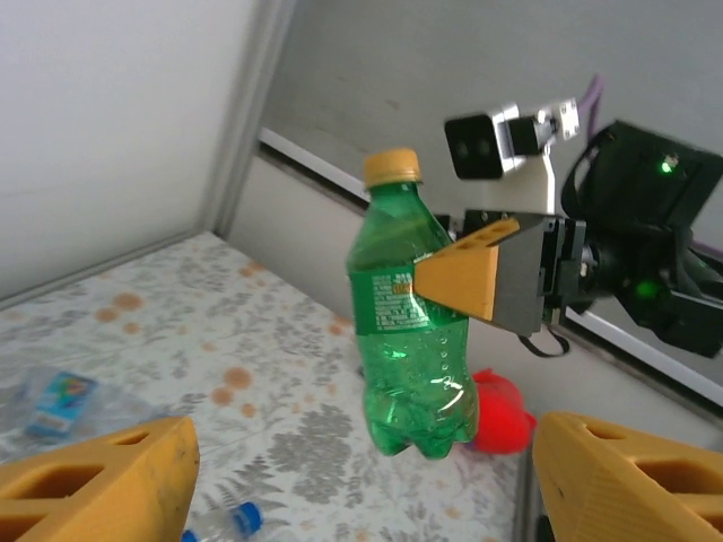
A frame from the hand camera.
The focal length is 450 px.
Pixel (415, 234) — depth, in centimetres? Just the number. 22.6
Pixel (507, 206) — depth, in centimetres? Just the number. 27.9
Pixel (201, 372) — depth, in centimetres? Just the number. 60.3
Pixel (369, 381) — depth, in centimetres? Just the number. 23.6
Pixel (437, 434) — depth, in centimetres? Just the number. 22.3
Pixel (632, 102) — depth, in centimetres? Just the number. 65.1
